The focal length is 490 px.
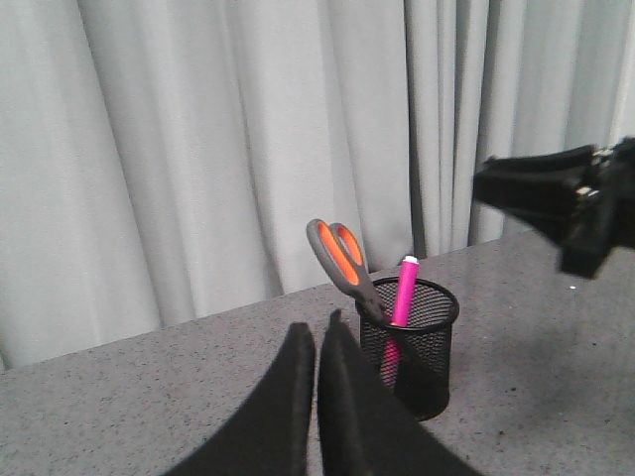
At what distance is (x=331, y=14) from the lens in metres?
0.575

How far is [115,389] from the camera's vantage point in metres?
0.475

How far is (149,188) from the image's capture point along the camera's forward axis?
52.9 centimetres

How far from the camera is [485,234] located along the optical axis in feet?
2.596

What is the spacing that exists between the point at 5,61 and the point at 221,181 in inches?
8.75

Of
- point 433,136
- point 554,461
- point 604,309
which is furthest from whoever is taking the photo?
point 433,136

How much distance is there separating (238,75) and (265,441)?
52.0 cm

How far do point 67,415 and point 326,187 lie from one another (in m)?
0.355

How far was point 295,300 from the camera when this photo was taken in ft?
2.031

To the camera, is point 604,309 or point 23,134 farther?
point 604,309

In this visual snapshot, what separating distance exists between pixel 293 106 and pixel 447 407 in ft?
1.132

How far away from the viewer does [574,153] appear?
0.322m

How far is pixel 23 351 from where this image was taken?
527 mm

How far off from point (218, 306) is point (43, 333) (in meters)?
0.187

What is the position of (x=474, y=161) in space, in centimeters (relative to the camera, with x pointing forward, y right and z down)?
(75.1, 24.0, -8.8)

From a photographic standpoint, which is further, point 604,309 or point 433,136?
point 433,136

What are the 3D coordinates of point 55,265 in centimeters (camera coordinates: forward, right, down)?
(49.9, -26.6, 4.7)

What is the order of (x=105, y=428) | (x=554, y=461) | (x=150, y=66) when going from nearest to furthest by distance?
(x=554, y=461), (x=105, y=428), (x=150, y=66)

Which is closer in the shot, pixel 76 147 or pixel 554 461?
pixel 554 461

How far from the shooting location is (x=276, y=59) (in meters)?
0.527

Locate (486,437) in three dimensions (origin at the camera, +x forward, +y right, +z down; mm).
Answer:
(406, 139, 180)

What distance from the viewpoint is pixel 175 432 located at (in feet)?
1.383

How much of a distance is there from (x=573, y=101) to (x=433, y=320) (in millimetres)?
532
